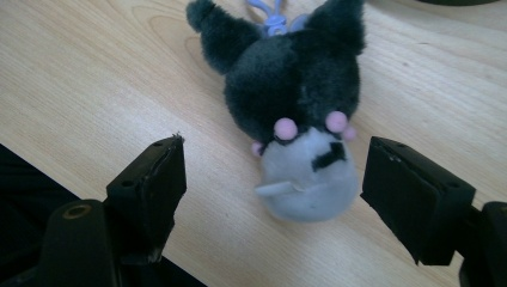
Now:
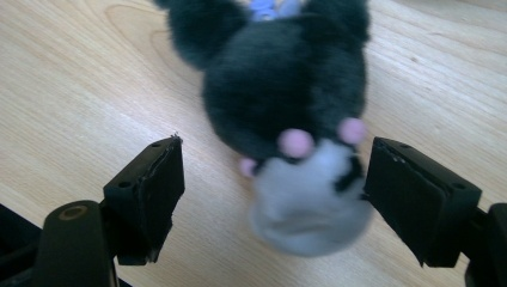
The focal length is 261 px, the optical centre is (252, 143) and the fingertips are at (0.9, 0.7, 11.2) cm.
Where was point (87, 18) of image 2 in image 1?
[134, 26]
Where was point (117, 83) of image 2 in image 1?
[156, 80]
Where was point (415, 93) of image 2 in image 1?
[406, 92]
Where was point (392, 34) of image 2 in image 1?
[387, 43]
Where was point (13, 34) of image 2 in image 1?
[72, 38]
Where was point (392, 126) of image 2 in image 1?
[387, 119]
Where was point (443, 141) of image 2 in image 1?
[429, 133]
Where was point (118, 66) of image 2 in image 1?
[157, 66]
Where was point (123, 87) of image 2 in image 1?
[161, 84]
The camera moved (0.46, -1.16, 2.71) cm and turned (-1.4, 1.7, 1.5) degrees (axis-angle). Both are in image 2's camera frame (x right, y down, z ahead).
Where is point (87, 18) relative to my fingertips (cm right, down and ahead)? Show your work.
In image 1: (134, 26)
Lens distortion: small
Corrected for the turn = (134, 26) rotated by (1.4, -1.7, -1.5) degrees = (120, 20)
Shift in x = 120 − 87 = 33 px
Pixels from centre = 120 − 252 = -132 px
Depth = (focal length × move right − pixels from centre × move ahead) ÷ shift = (261 × 0.46 − (-132) × 2.71) ÷ 33 = (120.06 − (-357.72)) ÷ 33 = 477.78 ÷ 33 = 14.5 cm
Right of the camera = (x − centre x) × depth ÷ focal length = (87 − 252) × 14.5 ÷ 261 = -9.2 cm
Down from the camera = (y − centre y) × depth ÷ focal length = (18 − 143) × 14.5 ÷ 261 = -6.9 cm
Offset = (right, down, depth) − fingertips = (-9.2, -6.9, 14.5) − (0.9, 0.7, 11.2) = (-10.1, -7.6, 3.3) cm
Would the fingertips close on that exact spot? no
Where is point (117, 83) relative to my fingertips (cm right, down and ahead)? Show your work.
In image 1: (156, 80)
Lens distortion: small
Corrected for the turn = (156, 80) rotated by (1.4, -1.7, -1.5) degrees = (145, 75)
Shift in x = 145 − 117 = 28 px
Pixels from centre = 145 − 252 = -107 px
Depth = (focal length × move right − pixels from centre × move ahead) ÷ shift = (261 × 0.46 − (-107) × 2.71) ÷ 28 = (120.06 − (-289.97)) ÷ 28 = 410.03 ÷ 28 = 14.6 cm
Right of the camera = (x − centre x) × depth ÷ focal length = (117 − 252) × 14.6 ÷ 261 = -7.6 cm
Down from the camera = (y − centre y) × depth ÷ focal length = (83 − 143) × 14.6 ÷ 261 = -3.4 cm
Offset = (right, down, depth) − fingertips = (-7.6, -3.4, 14.6) − (0.9, 0.7, 11.2) = (-8.5, -4.1, 3.4) cm
Would the fingertips close on that exact spot? no
